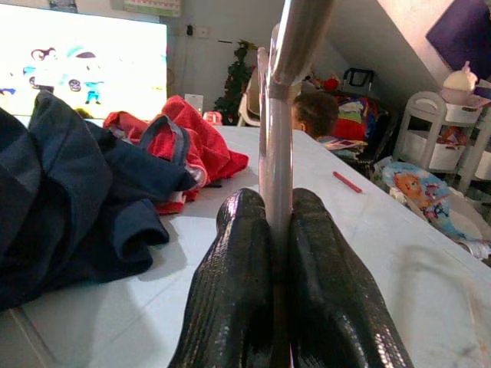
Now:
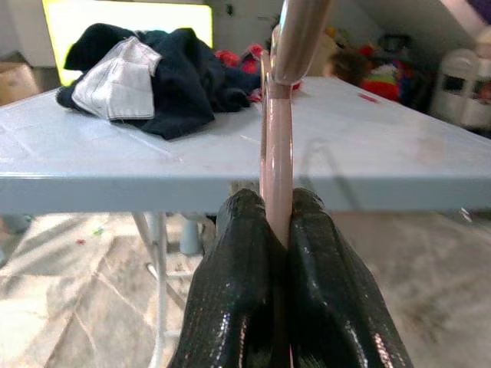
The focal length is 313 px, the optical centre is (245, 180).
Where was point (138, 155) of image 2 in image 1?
out of view
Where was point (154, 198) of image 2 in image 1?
out of view
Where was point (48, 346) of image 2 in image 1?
out of view
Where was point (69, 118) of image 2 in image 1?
out of view
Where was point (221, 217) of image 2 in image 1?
on the gripper
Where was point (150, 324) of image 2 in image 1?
out of view
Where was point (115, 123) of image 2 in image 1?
out of view
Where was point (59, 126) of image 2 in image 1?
out of view
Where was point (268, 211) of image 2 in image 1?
on the gripper
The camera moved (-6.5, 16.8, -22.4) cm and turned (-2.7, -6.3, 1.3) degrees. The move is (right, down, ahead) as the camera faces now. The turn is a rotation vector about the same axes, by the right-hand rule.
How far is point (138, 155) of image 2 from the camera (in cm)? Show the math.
Same point in image 1: out of view, so can't triangulate
Estimated depth ~ 32.5 cm
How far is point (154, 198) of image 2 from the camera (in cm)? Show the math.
Same point in image 1: out of view, so can't triangulate
Estimated depth ~ 28.5 cm
